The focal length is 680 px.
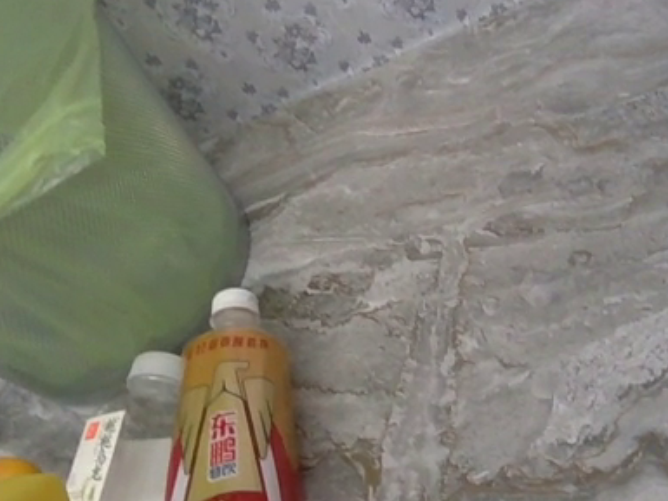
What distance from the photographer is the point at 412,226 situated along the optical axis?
0.476 m

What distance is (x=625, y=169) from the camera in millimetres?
428

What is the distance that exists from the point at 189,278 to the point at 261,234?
0.290 ft

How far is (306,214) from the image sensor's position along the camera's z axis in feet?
1.729

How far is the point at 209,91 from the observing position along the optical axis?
0.629 meters

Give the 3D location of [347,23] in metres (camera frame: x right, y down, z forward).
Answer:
(0.013, -0.199, 0.593)

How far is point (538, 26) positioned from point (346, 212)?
22.5cm

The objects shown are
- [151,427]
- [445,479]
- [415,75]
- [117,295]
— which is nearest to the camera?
[445,479]

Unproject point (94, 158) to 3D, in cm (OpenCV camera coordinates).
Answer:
(-11.7, -4.5, 34.4)

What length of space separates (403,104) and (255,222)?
15.4 centimetres

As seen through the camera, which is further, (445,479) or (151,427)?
(151,427)

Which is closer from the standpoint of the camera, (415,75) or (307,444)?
(307,444)

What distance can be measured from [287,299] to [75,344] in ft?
0.456

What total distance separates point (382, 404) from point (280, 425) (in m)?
0.066

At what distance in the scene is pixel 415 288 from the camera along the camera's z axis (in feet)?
1.457

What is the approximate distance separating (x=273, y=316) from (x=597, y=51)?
31.4 cm

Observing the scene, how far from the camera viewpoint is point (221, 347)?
397mm

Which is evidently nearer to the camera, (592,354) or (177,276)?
(592,354)

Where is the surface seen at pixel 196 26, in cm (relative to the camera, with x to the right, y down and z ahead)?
(-11.4, -18.9, 58.0)

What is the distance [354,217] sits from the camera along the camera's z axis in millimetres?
503

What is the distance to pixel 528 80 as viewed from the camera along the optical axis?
512 millimetres

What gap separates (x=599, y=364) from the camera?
1.189 feet

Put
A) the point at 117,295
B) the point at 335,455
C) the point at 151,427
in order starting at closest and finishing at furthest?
1. the point at 335,455
2. the point at 117,295
3. the point at 151,427
